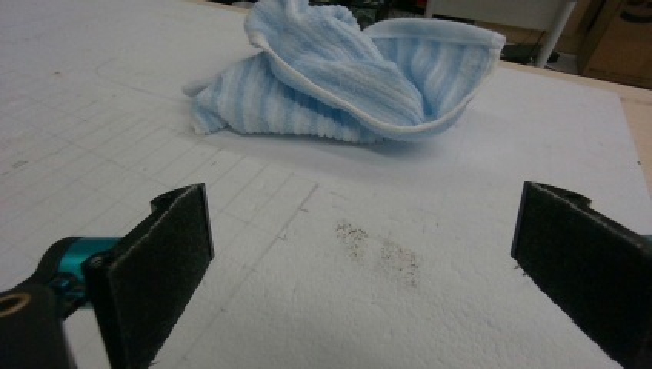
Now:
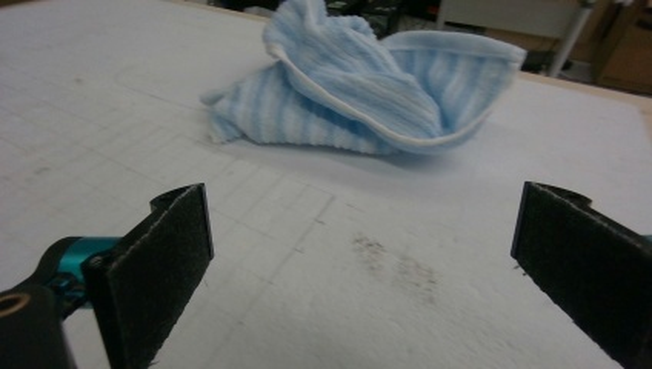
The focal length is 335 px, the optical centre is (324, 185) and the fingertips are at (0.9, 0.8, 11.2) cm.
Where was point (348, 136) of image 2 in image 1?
[331, 124]
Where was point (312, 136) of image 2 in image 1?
[296, 125]
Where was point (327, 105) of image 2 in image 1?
[310, 93]
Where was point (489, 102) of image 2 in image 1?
[471, 88]
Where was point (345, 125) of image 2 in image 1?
[328, 113]
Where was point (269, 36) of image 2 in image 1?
[251, 25]
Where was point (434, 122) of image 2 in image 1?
[417, 109]
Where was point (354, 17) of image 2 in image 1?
[337, 6]
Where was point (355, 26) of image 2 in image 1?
[339, 15]
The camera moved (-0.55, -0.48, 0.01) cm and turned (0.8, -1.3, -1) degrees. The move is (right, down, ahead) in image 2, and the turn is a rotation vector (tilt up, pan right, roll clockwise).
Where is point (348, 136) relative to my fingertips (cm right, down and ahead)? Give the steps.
In image 1: (331, 124)
Lens distortion: small
With the camera's turn undone = (331, 124) rotated by (-0.8, 1.3, 1) degrees = (340, 129)
Disparity in x = 340 − 348 = -8 px, too small to triangulate
Estimated depth ≈ 23.7 cm
Right of the camera = (x − centre x) × depth / focal length = (348 − 324) × 23.7 / 335 = 1.7 cm
Down from the camera = (y − centre y) × depth / focal length = (136 − 185) × 23.7 / 335 = -3.5 cm
Offset = (right, down, depth) − fingertips = (1.7, -3.5, 23.7) − (0.9, 0.8, 11.2) = (0.8, -4.3, 12.5) cm
Between the fingers? no
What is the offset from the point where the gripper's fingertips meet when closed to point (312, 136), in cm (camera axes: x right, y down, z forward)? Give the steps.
In image 1: (296, 125)
Lens distortion: small
With the camera's turn undone = (296, 125) rotated by (-0.8, 1.3, 1) degrees = (305, 129)
Disparity in x = 305 − 312 = -7 px, too small to triangulate
Estimated depth ≈ 23.8 cm
Right of the camera = (x − centre x) × depth / focal length = (312 − 324) × 23.8 / 335 = -0.9 cm
Down from the camera = (y − centre y) × depth / focal length = (136 − 185) × 23.8 / 335 = -3.5 cm
Offset = (right, down, depth) − fingertips = (-0.9, -3.5, 23.8) − (0.9, 0.8, 11.2) = (-1.8, -4.3, 12.6) cm
Between the fingers? no
